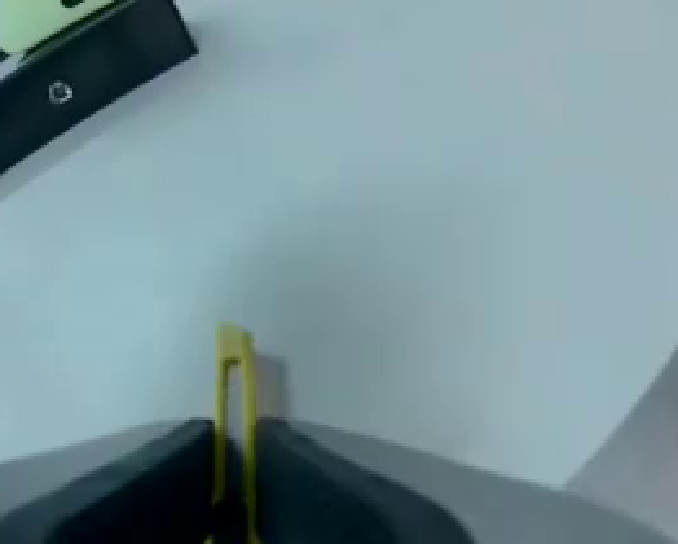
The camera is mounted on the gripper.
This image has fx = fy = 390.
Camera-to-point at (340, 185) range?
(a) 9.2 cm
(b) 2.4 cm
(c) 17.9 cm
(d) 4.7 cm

c

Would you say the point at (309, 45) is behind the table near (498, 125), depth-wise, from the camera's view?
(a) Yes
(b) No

a

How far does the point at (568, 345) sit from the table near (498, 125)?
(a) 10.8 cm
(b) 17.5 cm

a

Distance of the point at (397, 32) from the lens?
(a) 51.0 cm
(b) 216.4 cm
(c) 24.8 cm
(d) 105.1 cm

c

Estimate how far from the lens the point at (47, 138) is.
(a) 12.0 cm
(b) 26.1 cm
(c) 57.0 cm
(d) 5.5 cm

b

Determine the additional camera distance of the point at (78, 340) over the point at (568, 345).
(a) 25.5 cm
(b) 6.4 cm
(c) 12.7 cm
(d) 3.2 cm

d

